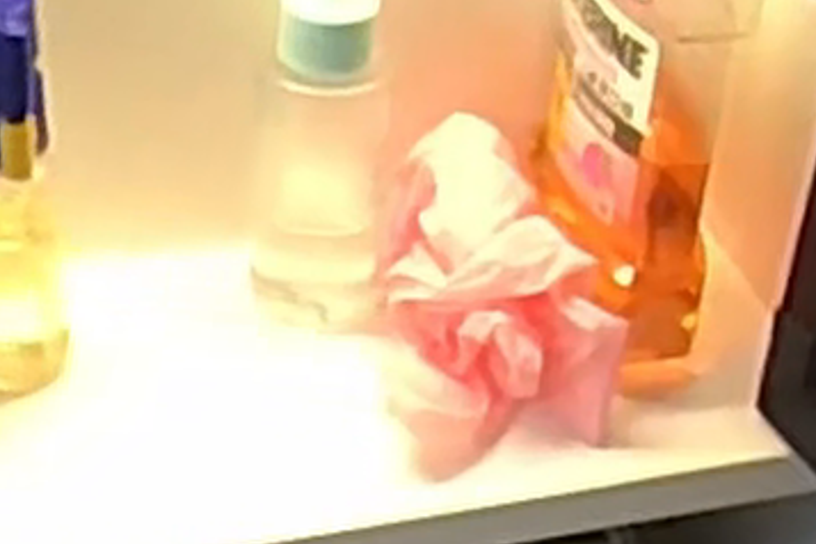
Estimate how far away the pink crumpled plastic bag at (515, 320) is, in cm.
43.8
